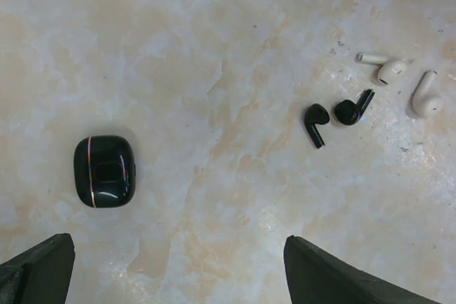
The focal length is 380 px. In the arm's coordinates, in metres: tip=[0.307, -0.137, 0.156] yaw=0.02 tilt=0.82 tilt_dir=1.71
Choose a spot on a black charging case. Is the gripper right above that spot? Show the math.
Black charging case: at (105, 171)
Where the gripper would land: (199, 212)
Offset right in the picture ≈ -0.066 m
Offset up in the picture ≈ 0.030 m
Picture right, in the arm's axes = (cos(yaw), sin(yaw)) = (cos(0.02), sin(0.02)) = (1.000, 0.020)
Picture up, in the arm's axes = (-sin(yaw), cos(yaw)) = (-0.020, 1.000)
Move = offset right · picture right + offset up · picture up = -0.066 · (1.000, 0.020) + 0.030 · (-0.020, 1.000) = (-0.067, 0.029) m
Goal = tip + move = (0.307, -0.137) + (-0.067, 0.029) = (0.240, -0.108) m
Distance to move = √((-0.067)² + 0.029²) = 0.073 m
Lined up (within 0.02 m)? 0.073 ≥ 0.02, so no
